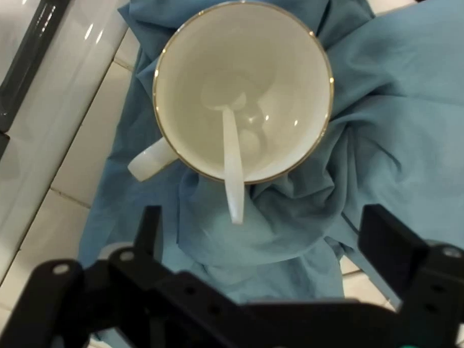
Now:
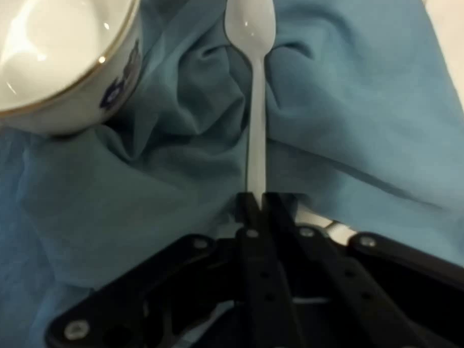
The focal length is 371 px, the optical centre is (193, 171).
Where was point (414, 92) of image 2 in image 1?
[458, 207]
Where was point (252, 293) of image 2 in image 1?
on the gripper
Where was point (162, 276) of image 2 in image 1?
on the gripper
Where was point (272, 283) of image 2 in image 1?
on the gripper
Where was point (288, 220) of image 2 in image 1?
on the gripper
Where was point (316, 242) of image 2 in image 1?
on the gripper
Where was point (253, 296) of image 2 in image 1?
on the gripper
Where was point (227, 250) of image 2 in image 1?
on the gripper
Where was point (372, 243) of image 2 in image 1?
on the gripper
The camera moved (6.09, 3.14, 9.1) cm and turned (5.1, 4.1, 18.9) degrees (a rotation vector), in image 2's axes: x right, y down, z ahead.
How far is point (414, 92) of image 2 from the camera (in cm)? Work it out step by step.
In image 1: (458, 207)
Lens distortion: small
With the camera's turn undone = (458, 207) rotated by (-5.1, -4.1, -18.9) degrees = (423, 157)
Parallax in y = 157 - 92 = 65 px
Pixels from centre = 157 - 171 = -14 px
Depth = (focal length * move down - pixels from centre * move ahead) / parallax = (371 * 3.14 - (-14) * 9.1) / 65 = (1164.94 - (-127.4)) / 65 = 1292.34 / 65 = 19.9 cm
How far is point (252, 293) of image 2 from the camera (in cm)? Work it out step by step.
In image 1: it moves with the camera, so can't triangulate
Depth by eye ≈ 9.0 cm
